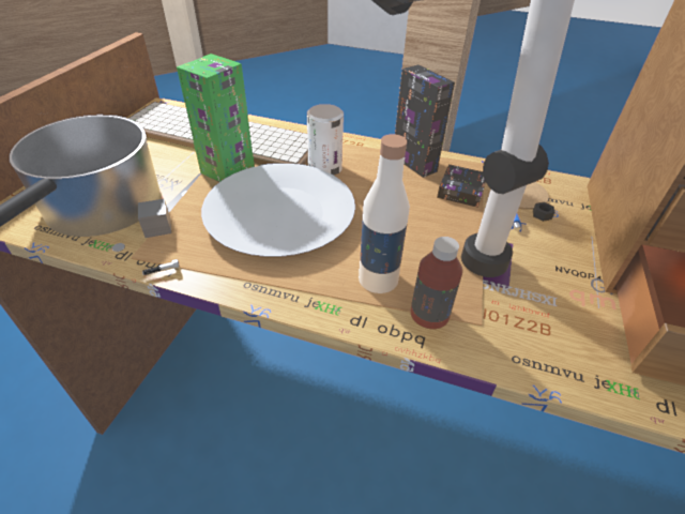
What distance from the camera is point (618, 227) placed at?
0.69 m

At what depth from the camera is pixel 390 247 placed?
606mm

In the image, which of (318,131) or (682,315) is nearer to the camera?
(682,315)

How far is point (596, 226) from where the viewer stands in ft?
2.56

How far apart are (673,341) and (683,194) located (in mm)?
175

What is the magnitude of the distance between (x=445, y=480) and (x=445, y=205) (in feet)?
2.49

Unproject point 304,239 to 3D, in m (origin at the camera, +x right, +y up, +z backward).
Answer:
(-0.062, 0.029, -0.737)

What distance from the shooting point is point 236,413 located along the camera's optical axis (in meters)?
1.29

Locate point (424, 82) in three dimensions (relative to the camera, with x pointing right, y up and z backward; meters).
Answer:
(0.142, 0.301, -0.788)

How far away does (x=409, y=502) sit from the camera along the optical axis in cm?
113.2

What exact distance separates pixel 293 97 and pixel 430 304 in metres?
2.48

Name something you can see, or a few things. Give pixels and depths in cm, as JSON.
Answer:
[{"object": "plate", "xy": [277, 209], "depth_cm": 80.0}, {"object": "box", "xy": [423, 117], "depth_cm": 82.3}, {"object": "bottle", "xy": [437, 285], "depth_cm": 56.2}, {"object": "nut", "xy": [544, 211], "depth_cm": 79.6}]

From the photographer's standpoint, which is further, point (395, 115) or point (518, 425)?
point (395, 115)

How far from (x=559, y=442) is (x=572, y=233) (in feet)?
2.47

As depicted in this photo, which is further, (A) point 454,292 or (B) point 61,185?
(B) point 61,185

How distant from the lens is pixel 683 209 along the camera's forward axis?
55.4 cm

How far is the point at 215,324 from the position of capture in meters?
1.52

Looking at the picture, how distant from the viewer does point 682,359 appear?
531 mm
